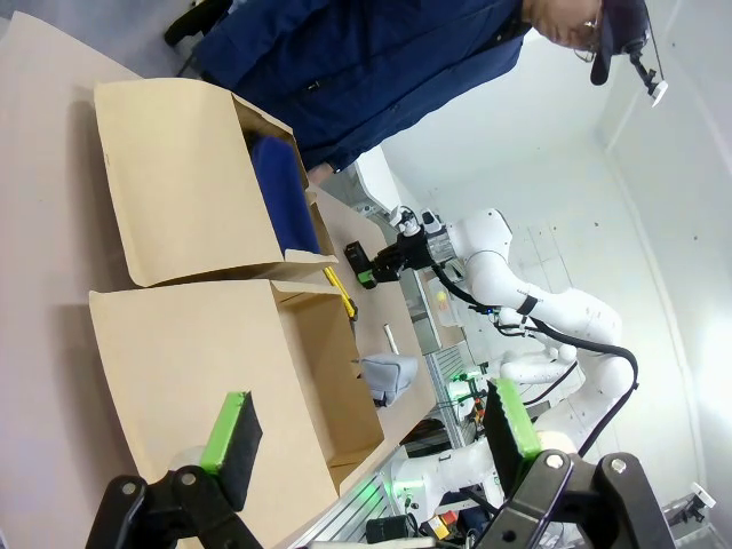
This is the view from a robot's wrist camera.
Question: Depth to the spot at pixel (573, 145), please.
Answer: Roughly 347.4 cm.

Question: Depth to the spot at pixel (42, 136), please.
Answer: Roughly 28.0 cm.

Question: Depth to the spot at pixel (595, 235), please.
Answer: Roughly 329.1 cm.

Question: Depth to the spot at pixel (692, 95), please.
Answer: Roughly 205.3 cm.

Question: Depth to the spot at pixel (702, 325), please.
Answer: Roughly 255.9 cm.

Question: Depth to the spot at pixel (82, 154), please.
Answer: Roughly 32.7 cm.

